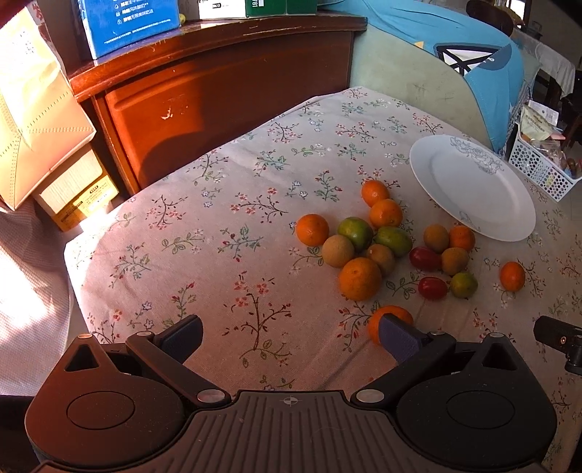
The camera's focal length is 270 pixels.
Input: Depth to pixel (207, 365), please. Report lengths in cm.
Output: 18.3 centimetres
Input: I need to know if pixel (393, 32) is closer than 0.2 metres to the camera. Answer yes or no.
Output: no
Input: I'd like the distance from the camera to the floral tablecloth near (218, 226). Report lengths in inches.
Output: 10.4 inches
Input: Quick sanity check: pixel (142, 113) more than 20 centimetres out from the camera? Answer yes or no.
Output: yes
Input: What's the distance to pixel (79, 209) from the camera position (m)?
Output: 0.356 metres
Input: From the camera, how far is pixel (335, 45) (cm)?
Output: 37.5 centimetres
